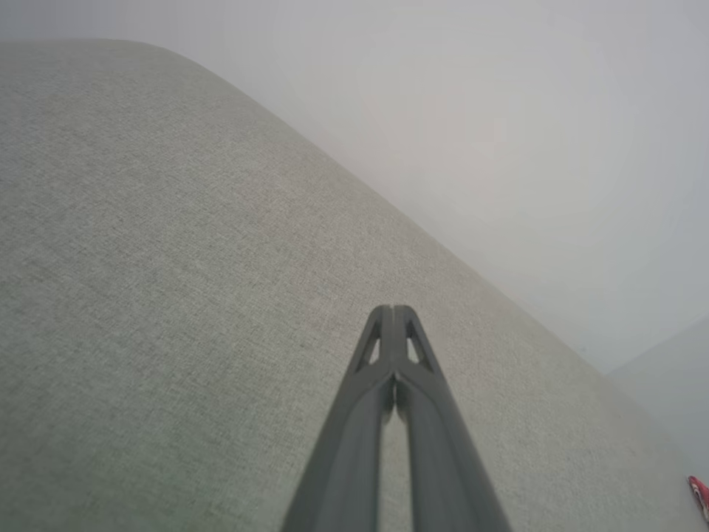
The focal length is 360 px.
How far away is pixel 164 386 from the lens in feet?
0.596

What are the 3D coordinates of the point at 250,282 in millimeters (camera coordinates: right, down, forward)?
(-67, 10, 246)

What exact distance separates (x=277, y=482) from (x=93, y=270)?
141mm

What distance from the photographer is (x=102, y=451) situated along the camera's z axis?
0.155 metres

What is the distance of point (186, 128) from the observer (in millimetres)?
333

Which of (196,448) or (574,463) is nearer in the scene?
(196,448)

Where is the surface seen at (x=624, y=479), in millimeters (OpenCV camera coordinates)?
(271, 217, 334)

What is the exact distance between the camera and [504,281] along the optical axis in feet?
2.330

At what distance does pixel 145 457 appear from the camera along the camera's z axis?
16.1cm

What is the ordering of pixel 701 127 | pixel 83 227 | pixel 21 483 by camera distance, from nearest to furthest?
pixel 21 483 → pixel 83 227 → pixel 701 127

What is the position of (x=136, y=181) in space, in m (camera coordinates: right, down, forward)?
(-0.145, -0.057, 0.255)

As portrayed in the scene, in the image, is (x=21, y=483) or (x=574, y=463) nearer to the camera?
(x=21, y=483)

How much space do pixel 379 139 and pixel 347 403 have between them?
1.992 feet

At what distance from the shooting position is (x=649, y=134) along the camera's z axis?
505mm

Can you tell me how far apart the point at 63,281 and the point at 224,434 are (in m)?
0.107

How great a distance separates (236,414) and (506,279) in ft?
2.090

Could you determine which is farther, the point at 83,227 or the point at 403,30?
the point at 403,30

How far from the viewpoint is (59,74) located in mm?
296

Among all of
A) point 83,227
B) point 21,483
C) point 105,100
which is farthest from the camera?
point 105,100

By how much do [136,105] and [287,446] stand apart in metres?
0.301

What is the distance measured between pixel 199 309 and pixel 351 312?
0.104m

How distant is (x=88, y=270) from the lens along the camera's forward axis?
0.647ft

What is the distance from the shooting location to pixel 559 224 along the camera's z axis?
0.624 m
